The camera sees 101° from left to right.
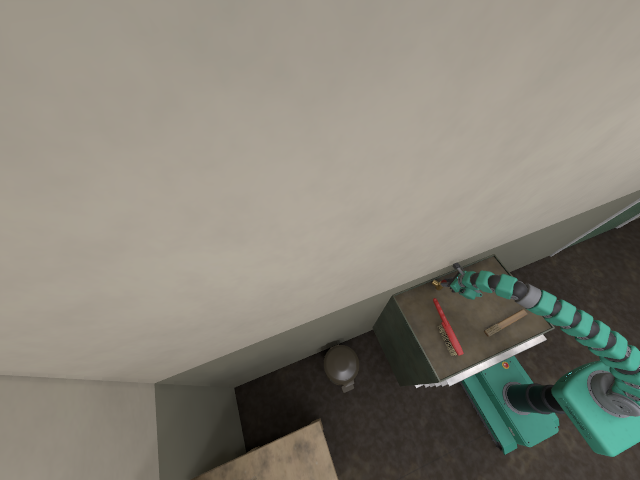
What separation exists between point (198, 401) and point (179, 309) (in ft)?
3.727

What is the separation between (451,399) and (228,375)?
65.61 inches

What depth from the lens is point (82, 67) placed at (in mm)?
239

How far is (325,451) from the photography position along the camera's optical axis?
1.201 meters

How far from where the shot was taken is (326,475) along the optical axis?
3.803 feet

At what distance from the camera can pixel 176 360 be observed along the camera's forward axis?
40.26 inches

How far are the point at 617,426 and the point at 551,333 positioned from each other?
1.287 meters

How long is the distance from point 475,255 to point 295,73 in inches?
56.58

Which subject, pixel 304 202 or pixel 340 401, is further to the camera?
pixel 340 401

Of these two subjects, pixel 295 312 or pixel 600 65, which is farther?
pixel 295 312

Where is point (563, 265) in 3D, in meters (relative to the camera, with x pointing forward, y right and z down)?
(2.530, 2.334, 0.244)

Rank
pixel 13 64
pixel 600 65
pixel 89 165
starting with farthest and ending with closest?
pixel 600 65 > pixel 89 165 > pixel 13 64

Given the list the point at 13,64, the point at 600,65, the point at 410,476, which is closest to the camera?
the point at 13,64

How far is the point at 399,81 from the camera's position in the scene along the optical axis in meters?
0.372

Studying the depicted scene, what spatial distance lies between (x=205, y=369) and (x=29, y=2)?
4.645 ft

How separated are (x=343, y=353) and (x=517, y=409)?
1.196m

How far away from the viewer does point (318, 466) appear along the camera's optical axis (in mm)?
1176

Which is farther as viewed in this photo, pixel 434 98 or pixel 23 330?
pixel 23 330

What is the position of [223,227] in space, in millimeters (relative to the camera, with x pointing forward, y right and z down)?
(489, -179, -23)

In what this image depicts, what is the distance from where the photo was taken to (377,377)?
6.947 feet

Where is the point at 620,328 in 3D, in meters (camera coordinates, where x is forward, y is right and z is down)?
(2.228, 2.537, 0.747)

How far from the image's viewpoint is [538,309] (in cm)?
104.2

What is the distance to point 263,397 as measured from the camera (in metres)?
2.080
